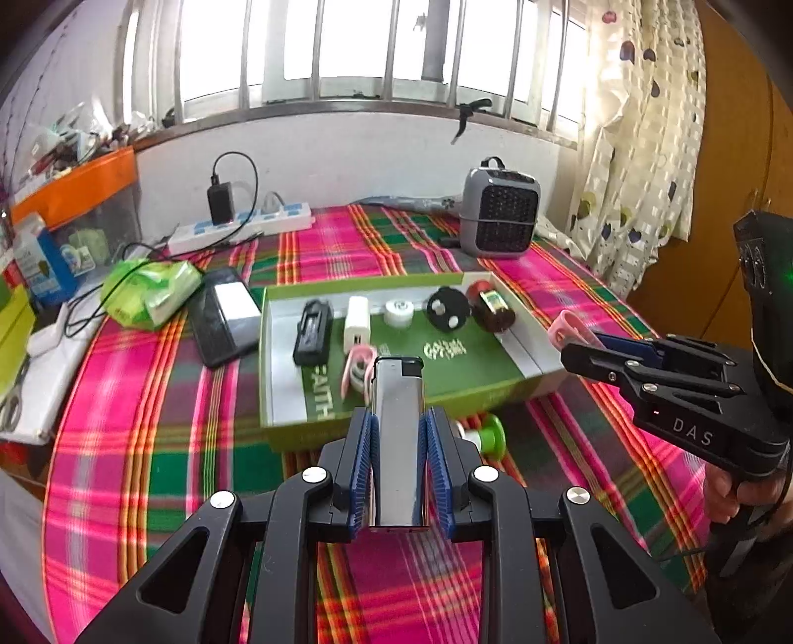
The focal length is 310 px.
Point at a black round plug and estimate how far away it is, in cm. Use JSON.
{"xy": [449, 307], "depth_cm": 28.6}
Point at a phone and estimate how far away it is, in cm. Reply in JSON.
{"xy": [223, 317], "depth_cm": 27.9}
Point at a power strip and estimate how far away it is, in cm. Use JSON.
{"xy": [278, 220], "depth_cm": 44.4}
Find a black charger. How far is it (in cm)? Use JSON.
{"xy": [312, 332], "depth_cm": 24.1}
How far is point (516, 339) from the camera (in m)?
0.29
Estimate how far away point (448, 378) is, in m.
0.25
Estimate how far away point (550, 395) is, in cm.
24.5
